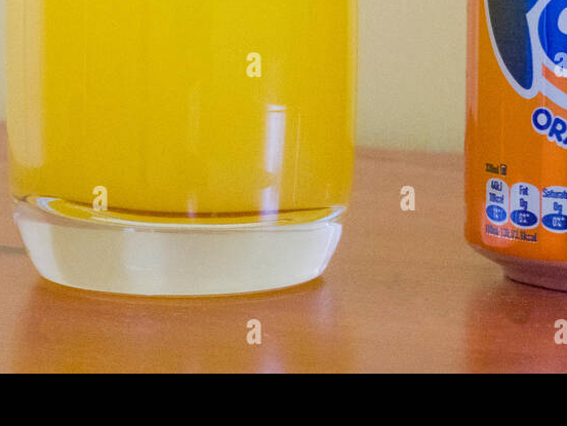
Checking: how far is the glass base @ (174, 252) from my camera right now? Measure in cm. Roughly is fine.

Roughly 49cm from the viewpoint.

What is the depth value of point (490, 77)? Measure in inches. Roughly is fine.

I'd estimate 20in.

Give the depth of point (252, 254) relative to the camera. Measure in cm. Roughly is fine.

50cm.

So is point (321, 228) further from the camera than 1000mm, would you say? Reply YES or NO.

NO

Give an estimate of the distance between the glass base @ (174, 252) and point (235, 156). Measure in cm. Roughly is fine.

It comes to 2cm.

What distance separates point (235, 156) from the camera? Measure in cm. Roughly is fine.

Approximately 49cm.

